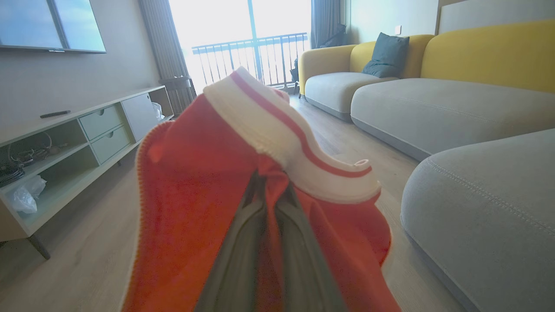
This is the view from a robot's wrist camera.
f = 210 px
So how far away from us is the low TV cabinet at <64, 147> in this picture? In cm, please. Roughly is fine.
It's about 108 cm away.
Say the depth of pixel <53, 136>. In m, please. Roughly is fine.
About 1.08 m from the camera.
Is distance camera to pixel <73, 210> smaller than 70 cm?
no
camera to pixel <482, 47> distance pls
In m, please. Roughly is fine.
About 1.12 m from the camera.
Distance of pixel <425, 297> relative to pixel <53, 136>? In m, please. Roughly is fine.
About 1.73 m, straight-line.
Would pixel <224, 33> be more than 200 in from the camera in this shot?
no
